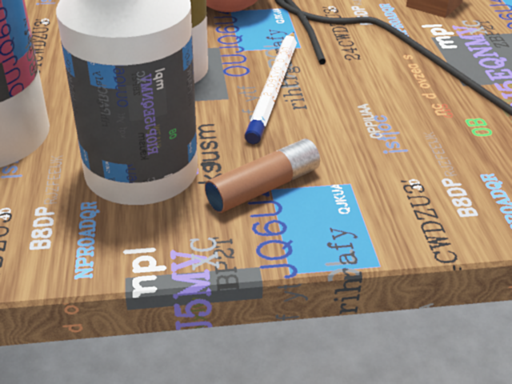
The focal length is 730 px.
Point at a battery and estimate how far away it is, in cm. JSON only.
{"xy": [262, 175], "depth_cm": 38.1}
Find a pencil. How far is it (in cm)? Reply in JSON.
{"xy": [270, 91], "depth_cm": 45.7}
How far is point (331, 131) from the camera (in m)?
0.440
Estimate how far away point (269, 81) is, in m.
0.467
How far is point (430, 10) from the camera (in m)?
0.565
